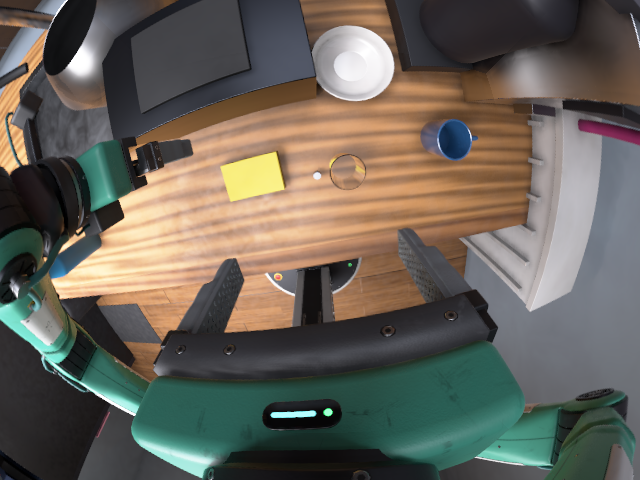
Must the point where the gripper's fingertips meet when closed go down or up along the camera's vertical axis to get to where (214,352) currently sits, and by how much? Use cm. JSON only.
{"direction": "down", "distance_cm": 2.6}

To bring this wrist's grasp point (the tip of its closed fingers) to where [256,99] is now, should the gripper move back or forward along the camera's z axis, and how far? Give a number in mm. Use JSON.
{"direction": "forward", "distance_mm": 170}

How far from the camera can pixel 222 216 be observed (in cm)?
57.6

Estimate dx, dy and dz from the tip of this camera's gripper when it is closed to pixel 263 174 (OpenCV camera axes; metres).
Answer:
(-0.120, -0.152, 0.344)

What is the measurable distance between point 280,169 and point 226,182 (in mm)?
126

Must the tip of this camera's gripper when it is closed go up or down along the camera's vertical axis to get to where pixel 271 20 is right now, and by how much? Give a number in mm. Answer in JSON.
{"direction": "up", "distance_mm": 300}

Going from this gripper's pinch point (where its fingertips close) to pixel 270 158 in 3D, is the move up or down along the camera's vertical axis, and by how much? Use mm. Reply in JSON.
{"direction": "up", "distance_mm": 184}

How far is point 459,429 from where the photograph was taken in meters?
0.035

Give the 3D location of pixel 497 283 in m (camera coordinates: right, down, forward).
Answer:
(1.146, 0.281, 1.286)

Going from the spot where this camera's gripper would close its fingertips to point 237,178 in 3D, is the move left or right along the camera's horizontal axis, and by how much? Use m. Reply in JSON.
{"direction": "left", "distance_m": 0.180}

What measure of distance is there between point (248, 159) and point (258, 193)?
7.9 cm

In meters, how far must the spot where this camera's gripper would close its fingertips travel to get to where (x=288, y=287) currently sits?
1.309

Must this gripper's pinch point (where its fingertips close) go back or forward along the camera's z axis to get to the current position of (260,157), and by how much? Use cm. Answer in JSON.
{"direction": "forward", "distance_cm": 32.8}

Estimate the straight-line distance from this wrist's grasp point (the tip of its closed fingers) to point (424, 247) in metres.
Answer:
0.070

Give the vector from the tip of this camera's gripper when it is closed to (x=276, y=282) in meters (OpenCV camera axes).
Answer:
(-0.254, 0.238, 1.251)

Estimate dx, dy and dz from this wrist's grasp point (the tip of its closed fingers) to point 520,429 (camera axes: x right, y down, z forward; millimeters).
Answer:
(268, 241, 12)

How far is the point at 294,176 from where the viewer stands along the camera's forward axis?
54.0cm

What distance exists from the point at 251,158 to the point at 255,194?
0.081 metres

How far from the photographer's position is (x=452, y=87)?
0.444m

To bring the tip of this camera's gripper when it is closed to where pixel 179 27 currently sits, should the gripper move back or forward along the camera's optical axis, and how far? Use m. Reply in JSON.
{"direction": "forward", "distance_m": 0.046}
